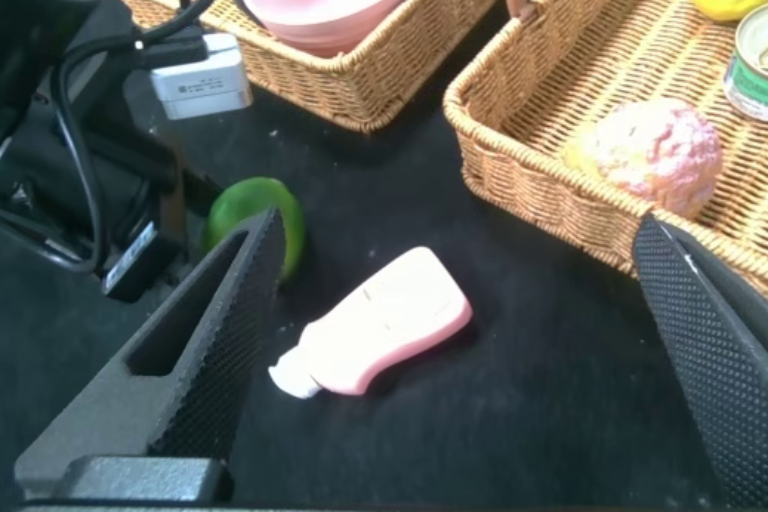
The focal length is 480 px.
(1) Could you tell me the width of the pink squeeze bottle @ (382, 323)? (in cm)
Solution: 4.6 centimetres wide.
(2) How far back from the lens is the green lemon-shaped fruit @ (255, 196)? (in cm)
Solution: Maybe 29.6 centimetres.
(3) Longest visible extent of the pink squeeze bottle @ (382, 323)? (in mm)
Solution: 113 millimetres or so.
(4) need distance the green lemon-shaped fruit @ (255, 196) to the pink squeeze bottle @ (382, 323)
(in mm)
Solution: 114 millimetres or so.
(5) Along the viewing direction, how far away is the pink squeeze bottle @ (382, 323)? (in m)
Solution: Looks like 0.263 metres.
